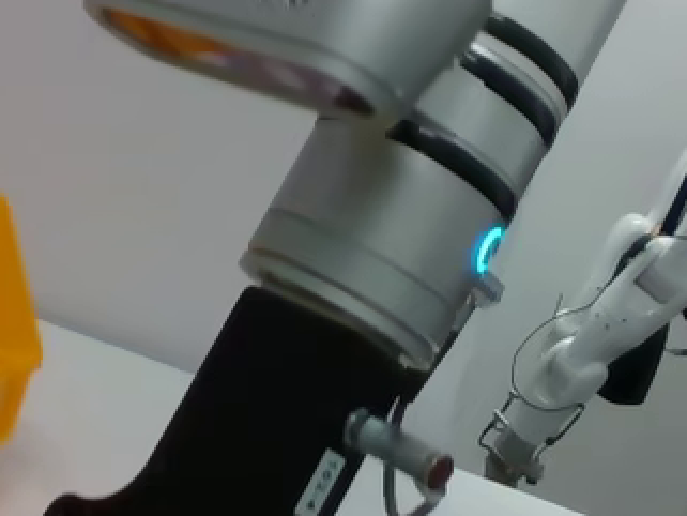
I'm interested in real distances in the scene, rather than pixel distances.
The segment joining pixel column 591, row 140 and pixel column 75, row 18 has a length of 1.827 meters.
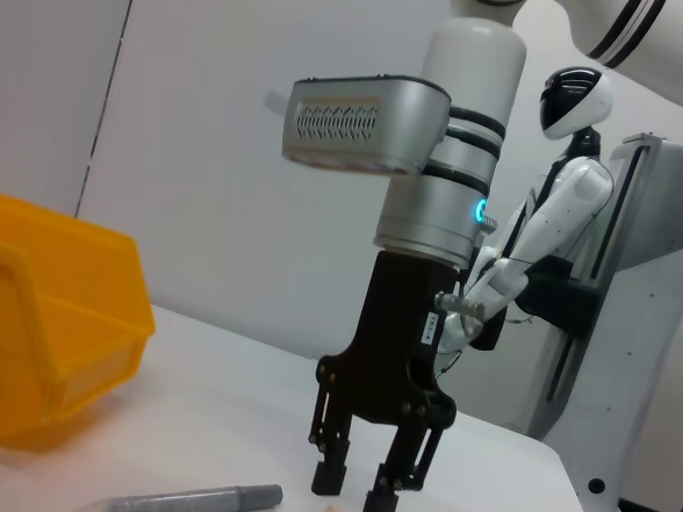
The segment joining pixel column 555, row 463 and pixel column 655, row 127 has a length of 2.013 meters.
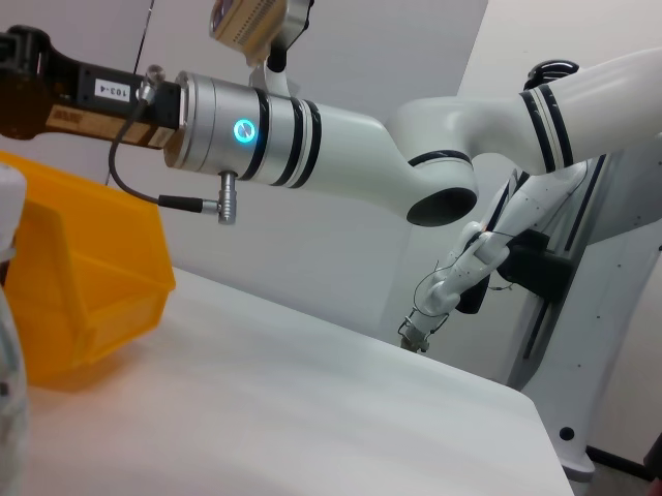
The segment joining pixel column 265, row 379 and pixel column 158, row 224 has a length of 0.161 meters.
